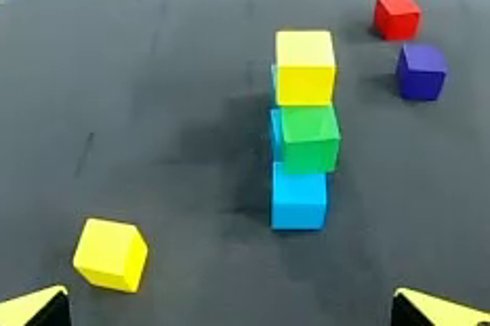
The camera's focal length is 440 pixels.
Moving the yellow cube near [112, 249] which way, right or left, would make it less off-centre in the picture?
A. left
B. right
B
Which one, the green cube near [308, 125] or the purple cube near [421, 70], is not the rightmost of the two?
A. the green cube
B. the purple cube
A
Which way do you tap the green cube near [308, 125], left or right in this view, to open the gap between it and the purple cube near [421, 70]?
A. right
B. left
B
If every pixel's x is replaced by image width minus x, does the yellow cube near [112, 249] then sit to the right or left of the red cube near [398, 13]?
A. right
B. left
A
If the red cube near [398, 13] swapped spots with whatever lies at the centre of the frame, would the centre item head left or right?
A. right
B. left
A
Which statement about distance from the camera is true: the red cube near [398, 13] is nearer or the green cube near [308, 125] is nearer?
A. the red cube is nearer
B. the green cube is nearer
B
